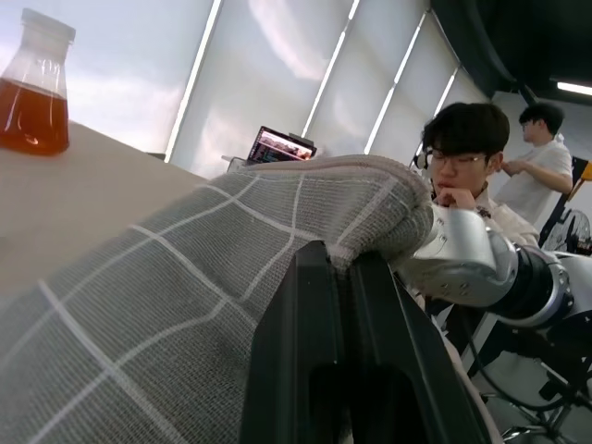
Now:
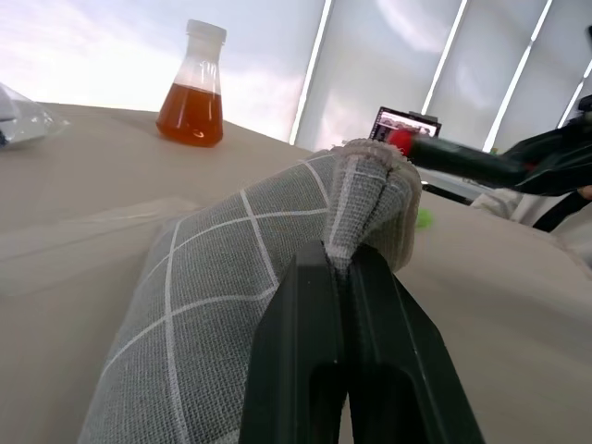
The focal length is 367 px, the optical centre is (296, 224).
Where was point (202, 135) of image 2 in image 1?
[36, 142]
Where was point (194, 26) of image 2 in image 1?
[31, 16]
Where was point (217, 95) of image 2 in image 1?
[62, 99]
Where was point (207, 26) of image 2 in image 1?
[49, 19]
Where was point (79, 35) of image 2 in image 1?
out of view
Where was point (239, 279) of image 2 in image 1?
moved
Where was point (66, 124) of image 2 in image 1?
out of view
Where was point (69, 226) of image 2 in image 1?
out of view
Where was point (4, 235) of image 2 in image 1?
out of view
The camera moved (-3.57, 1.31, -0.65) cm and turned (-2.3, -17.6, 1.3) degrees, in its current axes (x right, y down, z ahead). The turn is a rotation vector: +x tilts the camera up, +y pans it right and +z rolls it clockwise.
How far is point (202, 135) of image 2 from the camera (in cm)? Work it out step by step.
Same point in image 1: (36, 142)
Lens distortion: small
Without the rotation = (36, 142) rotated by (2.3, 17.6, -1.3) degrees = (176, 143)
Disparity in x = 176 - 202 = -26 px
Pixels from centre = 176 - 296 = -120 px
Depth = (focal length * move right - pixels from centre * move ahead) / disparity = (367 * (-3.57) - (-120) * (-0.65)) / (-26) = (-1310.19 - 78) / (-26) = -1388.19 / (-26) = 53.4 cm
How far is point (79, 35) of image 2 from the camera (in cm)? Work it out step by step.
Same point in image 1: out of view, so can't triangulate
Estimated depth: about 69.1 cm
